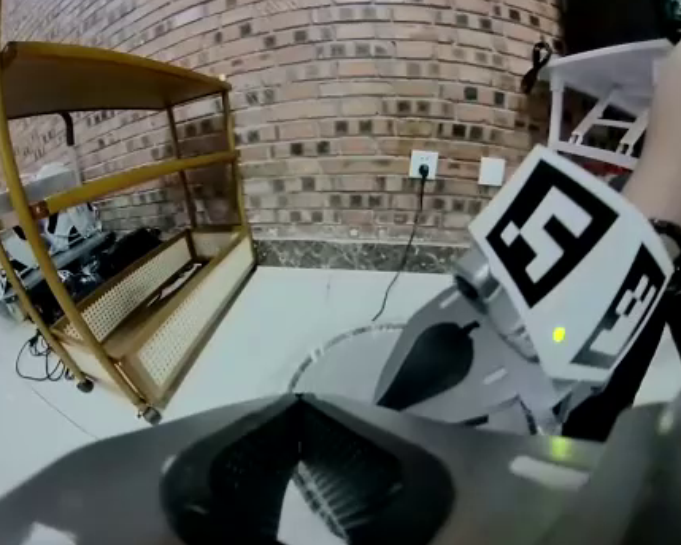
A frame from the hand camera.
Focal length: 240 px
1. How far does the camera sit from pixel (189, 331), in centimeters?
around 48 cm
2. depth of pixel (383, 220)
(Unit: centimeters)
around 85 cm
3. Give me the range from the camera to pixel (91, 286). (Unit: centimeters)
around 59 cm
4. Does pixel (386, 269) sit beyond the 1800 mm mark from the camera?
no
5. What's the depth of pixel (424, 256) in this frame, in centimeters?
around 90 cm
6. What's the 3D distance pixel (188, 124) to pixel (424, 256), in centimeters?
around 101 cm
